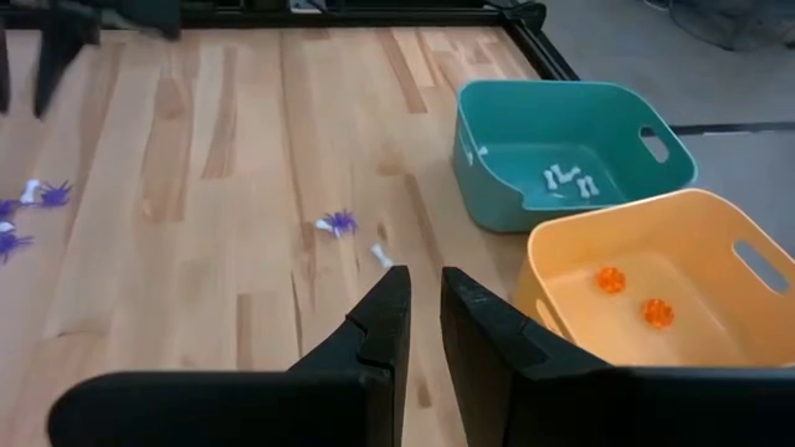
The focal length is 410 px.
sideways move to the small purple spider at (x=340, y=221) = 2.4 inches left
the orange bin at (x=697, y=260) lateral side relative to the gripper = Right
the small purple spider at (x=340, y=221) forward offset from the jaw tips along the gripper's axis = 10.0 inches
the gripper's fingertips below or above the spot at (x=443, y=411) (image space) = Above
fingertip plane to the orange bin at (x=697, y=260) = 8.9 inches
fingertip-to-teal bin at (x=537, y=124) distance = 15.2 inches
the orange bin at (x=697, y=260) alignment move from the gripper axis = 10.2 inches right, 4.0 inches down
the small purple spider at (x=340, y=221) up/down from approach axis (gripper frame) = 3.0 inches down
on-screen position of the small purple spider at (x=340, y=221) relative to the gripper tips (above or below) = Above
